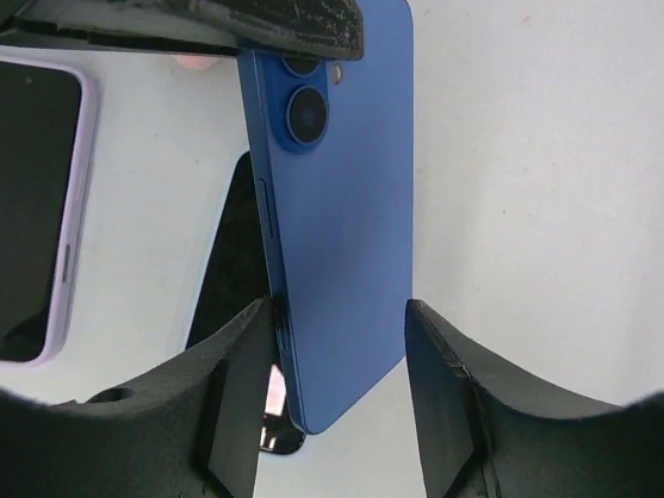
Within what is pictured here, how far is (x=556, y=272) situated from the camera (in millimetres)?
248

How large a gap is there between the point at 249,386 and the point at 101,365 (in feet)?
0.543

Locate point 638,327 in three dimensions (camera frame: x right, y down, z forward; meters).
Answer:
(0.167, 0.043, 0.247)

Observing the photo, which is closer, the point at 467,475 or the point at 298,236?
the point at 467,475

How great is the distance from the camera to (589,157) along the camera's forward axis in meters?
0.250

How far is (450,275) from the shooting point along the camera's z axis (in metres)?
0.247

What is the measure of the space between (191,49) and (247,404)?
3.38 inches

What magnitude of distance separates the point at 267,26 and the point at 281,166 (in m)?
0.037

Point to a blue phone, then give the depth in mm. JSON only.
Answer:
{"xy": [337, 197], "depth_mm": 147}

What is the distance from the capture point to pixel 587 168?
9.82 inches

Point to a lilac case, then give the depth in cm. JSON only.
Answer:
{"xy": [73, 226], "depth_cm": 23.8}

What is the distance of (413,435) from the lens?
244 millimetres

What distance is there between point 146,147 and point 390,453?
206 mm

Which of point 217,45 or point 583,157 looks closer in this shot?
point 217,45

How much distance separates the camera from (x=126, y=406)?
0.067 m

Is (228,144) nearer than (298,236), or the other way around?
(298,236)

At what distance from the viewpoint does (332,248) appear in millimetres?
149

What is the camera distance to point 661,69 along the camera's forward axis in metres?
0.252

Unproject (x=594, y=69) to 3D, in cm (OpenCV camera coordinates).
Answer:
(14.3, -9.8, 25.1)
